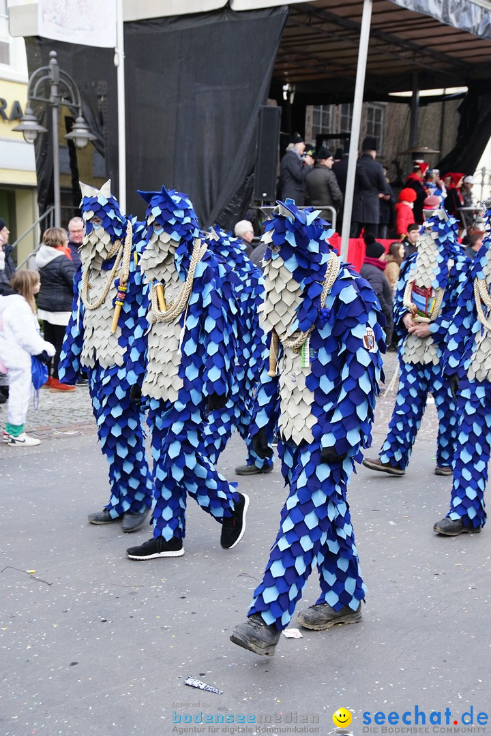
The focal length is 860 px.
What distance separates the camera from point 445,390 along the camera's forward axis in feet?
21.9

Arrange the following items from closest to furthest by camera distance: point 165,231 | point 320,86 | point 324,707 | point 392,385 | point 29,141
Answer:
1. point 324,707
2. point 165,231
3. point 392,385
4. point 29,141
5. point 320,86

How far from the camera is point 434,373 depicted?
6.70 metres

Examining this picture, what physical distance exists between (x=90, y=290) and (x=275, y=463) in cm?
259

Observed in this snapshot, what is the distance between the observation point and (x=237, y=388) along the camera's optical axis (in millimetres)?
6684

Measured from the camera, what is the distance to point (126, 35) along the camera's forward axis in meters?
13.3

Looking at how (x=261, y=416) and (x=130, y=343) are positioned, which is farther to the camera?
(x=130, y=343)

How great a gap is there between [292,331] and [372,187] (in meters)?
10.1

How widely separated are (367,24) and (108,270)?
7082 mm

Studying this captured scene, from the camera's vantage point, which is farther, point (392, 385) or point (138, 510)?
point (392, 385)

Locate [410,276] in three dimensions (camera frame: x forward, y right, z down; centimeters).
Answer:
(686, 132, -73)

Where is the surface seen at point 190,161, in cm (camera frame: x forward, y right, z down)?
(1264, -81, -304)

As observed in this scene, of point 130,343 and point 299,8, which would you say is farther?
point 299,8

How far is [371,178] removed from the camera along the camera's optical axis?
13422 millimetres

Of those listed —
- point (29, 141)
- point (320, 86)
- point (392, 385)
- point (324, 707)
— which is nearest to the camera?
point (324, 707)

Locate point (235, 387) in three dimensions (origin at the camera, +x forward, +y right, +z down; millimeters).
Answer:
(6609, -76, 150)

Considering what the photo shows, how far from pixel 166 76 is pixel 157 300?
29.1ft

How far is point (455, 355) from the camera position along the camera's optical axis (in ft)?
18.3

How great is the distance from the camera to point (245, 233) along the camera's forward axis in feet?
32.5

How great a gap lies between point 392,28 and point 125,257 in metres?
10.5

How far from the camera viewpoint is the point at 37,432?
27.5ft

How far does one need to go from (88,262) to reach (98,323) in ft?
1.31

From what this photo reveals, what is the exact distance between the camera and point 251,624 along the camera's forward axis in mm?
3533
